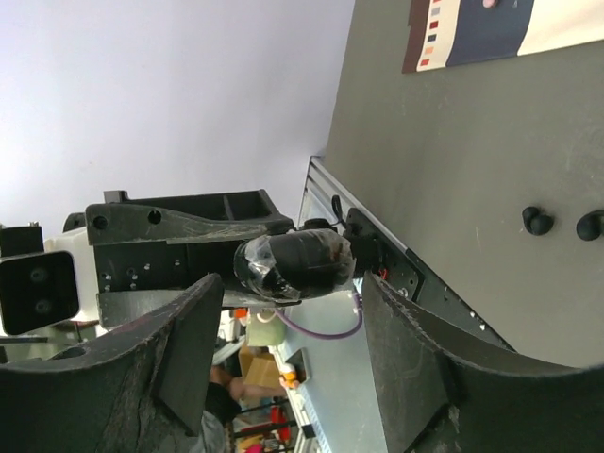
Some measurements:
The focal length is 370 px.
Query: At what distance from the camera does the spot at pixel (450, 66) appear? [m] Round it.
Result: About 0.41 metres
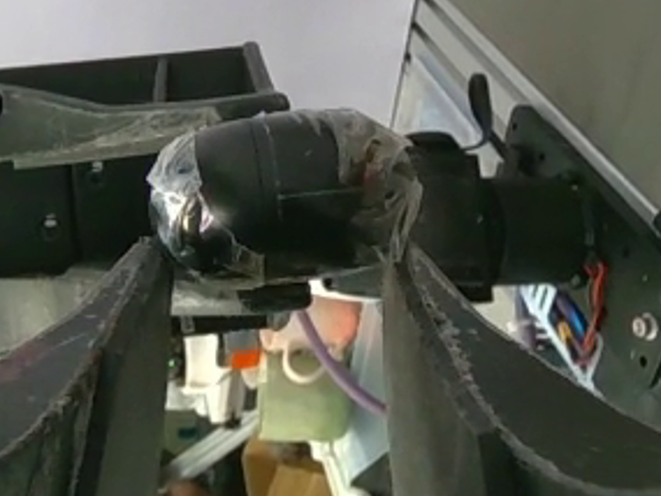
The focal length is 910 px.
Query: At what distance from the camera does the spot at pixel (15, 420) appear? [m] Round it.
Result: About 0.08 metres
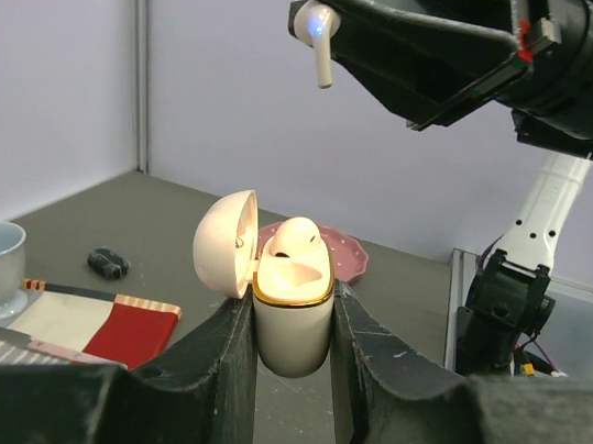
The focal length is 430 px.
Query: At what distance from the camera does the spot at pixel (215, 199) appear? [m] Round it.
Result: About 0.90 metres
